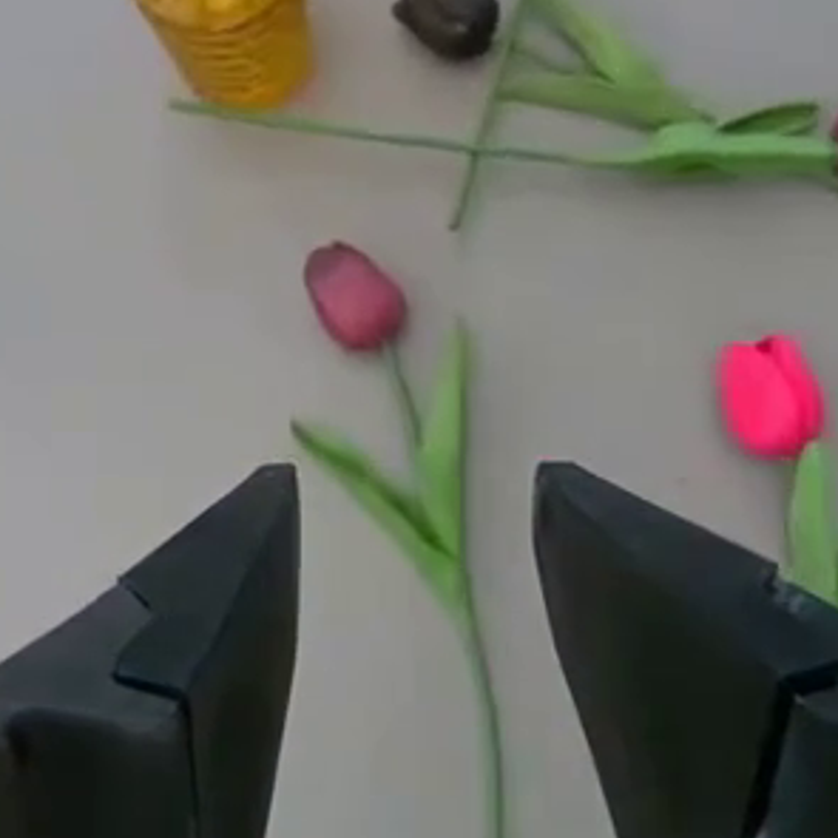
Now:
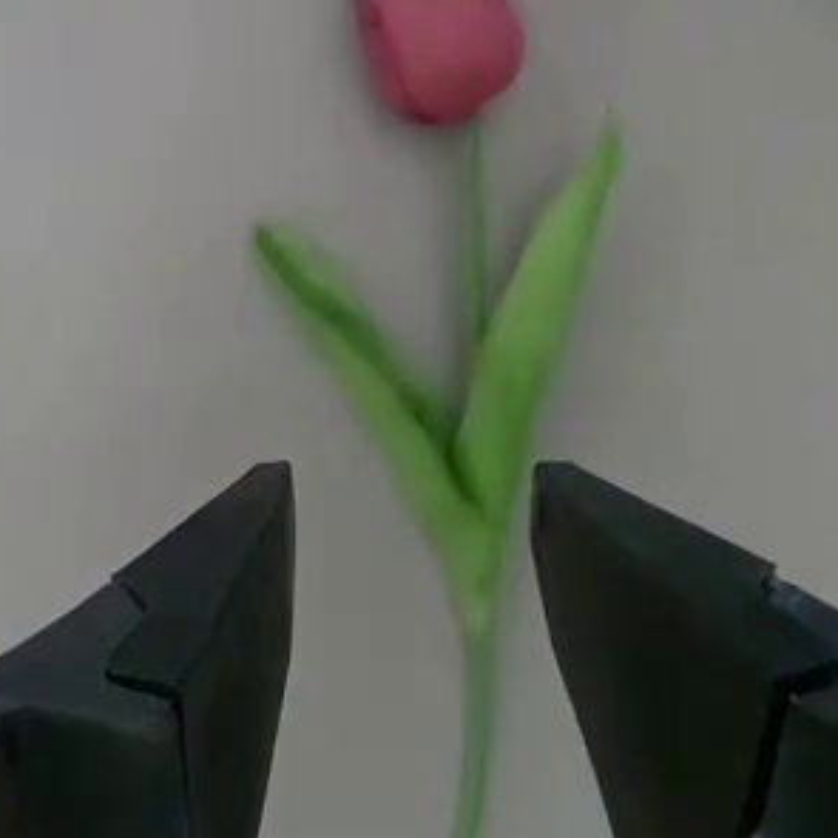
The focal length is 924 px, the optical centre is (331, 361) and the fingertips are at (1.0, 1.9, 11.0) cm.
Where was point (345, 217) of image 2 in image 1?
[335, 409]
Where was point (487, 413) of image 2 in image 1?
[433, 489]
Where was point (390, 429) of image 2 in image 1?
[383, 516]
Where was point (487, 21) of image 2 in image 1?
[378, 290]
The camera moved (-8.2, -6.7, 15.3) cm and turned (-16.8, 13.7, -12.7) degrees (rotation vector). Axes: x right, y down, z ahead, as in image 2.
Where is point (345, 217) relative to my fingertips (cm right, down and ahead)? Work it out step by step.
Match in image 1: (335, 409)
Lens distortion: small
Without the rotation = (335, 409) rotated by (16.8, -13.7, 12.7) degrees = (127, 106)
Parallax in x = 127 - 345 = -218 px
Pixels from centre = 127 - 331 = -204 px
Depth = (focal length * move right - pixels from centre * move ahead) / parallax = (924 * (-8.2) - (-204) * 15.3) / (-218) = (-7576.8 - (-3121.2)) / (-218) = -4455.6 / (-218) = 20.4 cm
Right of the camera = (x - centre x) * depth / focal length = (345 - 331) * 20.4 / 924 = 0.3 cm
Down from the camera = (y - centre y) * depth / focal length = (217 - 361) * 20.4 / 924 = -3.2 cm
Offset = (right, down, depth) - fingertips = (0.3, -3.2, 20.4) - (1.0, 1.9, 11.0) = (-0.7, -5.1, 9.4) cm
Between the fingers? no
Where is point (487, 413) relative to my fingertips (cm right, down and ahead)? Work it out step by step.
Match in image 1: (433, 489)
Lens distortion: small
Without the rotation = (433, 489) rotated by (16.8, -13.7, 12.7) degrees = (211, 212)
Parallax in x = 211 - 487 = -276 px
Pixels from centre = 211 - 331 = -120 px
Depth = (focal length * move right - pixels from centre * move ahead) / parallax = (924 * (-8.2) - (-120) * 15.3) / (-276) = (-7576.8 - (-1836)) / (-276) = -5740.8 / (-276) = 20.8 cm
Right of the camera = (x - centre x) * depth / focal length = (487 - 331) * 20.8 / 924 = 3.5 cm
Down from the camera = (y - centre y) * depth / focal length = (413 - 361) * 20.8 / 924 = 1.2 cm
Offset = (right, down, depth) - fingertips = (3.5, 1.2, 20.8) - (1.0, 1.9, 11.0) = (2.5, -0.7, 9.8) cm
Between the fingers? no
